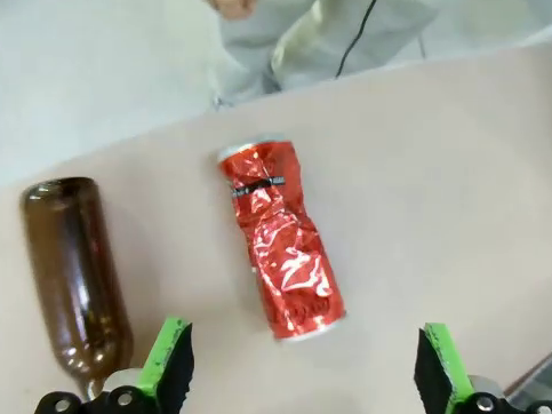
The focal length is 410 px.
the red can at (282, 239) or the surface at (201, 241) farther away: the surface at (201, 241)
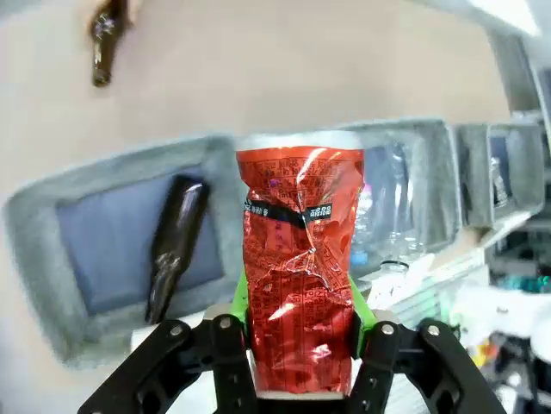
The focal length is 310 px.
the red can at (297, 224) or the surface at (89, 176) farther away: the surface at (89, 176)
